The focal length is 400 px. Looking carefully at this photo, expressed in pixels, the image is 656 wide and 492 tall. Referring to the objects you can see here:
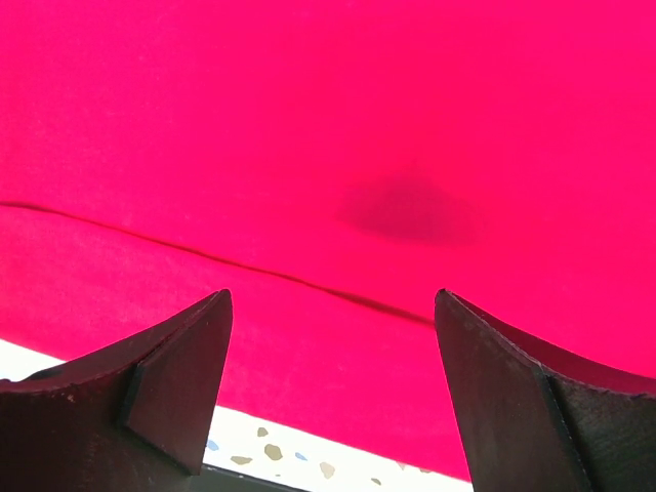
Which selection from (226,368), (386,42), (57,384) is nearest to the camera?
(57,384)

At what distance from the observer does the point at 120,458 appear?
0.239 feet

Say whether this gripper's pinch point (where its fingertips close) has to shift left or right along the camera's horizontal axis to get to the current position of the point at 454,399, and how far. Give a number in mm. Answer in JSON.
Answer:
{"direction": "right", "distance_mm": 39}

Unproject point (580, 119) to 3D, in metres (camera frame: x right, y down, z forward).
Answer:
(0.096, -0.052, 0.157)

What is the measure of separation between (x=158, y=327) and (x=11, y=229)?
19.4 cm

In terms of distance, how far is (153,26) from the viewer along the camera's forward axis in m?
0.169

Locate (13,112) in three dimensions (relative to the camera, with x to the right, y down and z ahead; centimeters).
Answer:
(-16.0, -7.0, 19.8)

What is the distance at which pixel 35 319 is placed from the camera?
0.266 metres

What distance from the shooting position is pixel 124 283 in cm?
23.7

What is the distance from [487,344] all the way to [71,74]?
20.9 cm

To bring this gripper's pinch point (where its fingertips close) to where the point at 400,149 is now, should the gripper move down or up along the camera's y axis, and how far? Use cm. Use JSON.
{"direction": "up", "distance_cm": 6.3}

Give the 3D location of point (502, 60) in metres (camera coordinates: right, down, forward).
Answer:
(0.064, -0.073, 0.153)

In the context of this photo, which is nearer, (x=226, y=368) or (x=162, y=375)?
(x=162, y=375)

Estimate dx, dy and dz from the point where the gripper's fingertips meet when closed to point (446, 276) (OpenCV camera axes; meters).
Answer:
(0.056, -0.006, 0.049)

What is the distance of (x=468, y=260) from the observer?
19.3 centimetres

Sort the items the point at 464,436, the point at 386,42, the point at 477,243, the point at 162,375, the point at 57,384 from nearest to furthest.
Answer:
the point at 57,384 → the point at 162,375 → the point at 464,436 → the point at 386,42 → the point at 477,243

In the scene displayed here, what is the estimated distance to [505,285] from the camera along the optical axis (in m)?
0.195

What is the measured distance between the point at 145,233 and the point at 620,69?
0.748 feet

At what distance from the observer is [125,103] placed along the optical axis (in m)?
0.186

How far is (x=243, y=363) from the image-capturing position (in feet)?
0.813

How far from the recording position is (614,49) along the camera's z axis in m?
0.145

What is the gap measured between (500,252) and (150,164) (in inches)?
6.89

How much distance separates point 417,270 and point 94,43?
0.589 ft

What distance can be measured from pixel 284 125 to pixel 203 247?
0.081 meters

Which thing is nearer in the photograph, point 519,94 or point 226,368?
point 519,94

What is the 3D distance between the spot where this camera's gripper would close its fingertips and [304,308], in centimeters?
7.4

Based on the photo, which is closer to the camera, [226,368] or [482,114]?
[482,114]
